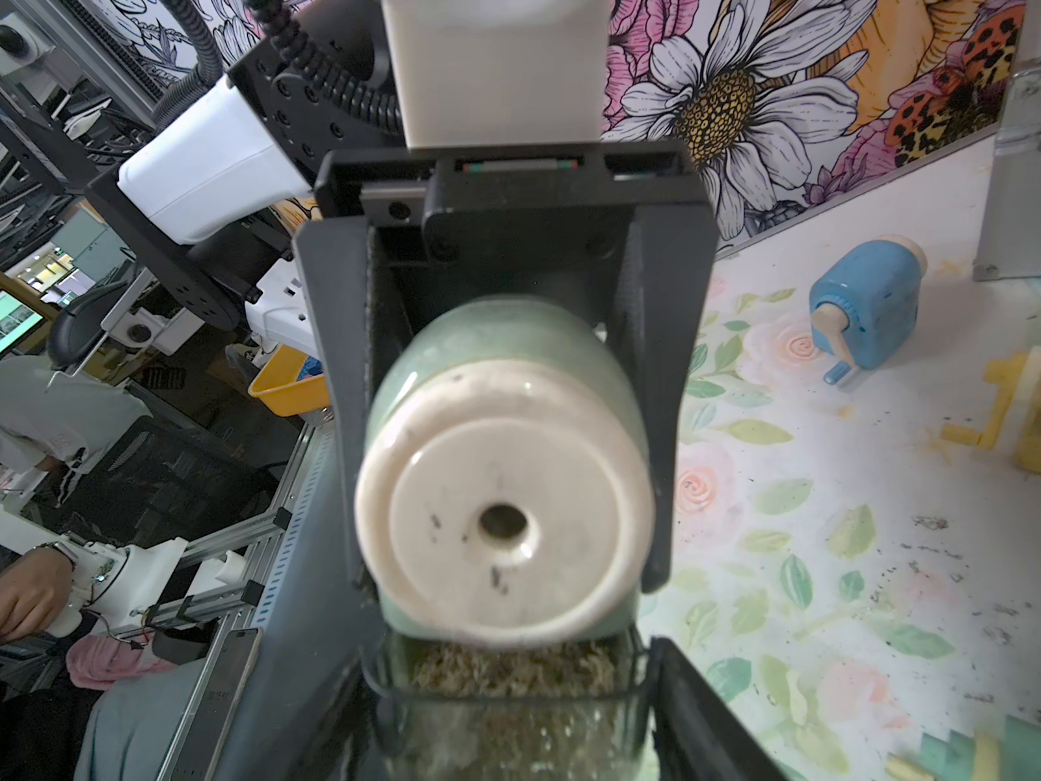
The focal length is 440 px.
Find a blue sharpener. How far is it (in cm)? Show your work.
Pixel: (865, 304)
Opposite edges: (853, 249), (887, 359)
Size in pixels = sqrt((887 - 853)^2 + (359 - 249)^2) = 115 px
Actual size: about 9.2 cm
Distance = focal length * actual size / size in pixels = 440 * 9.2 / 115 = 35.2 cm
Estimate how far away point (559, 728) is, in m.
0.078
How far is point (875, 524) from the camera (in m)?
0.321
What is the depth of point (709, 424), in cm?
43.7
